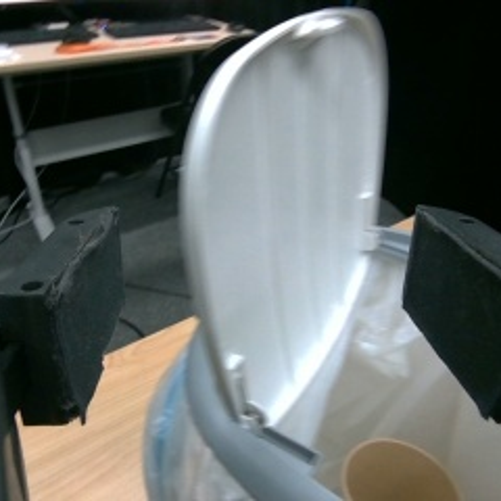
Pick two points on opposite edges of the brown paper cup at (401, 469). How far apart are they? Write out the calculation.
Real size ≈ 6.4 cm
Edges: (345, 469), (443, 469)
Size in the image = 443 - 345 = 98 px
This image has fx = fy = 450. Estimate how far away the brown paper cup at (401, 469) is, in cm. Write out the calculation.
Distance = focal length × real size / size in the image = 450 × 6.4 / 98 = 29.4 cm
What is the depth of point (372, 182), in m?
0.26
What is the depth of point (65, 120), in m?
2.03
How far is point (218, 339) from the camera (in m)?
0.14
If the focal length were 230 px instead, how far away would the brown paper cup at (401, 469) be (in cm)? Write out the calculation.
Distance = focal length × real size / size in the image = 230 × 6.4 / 98 = 15.0 cm
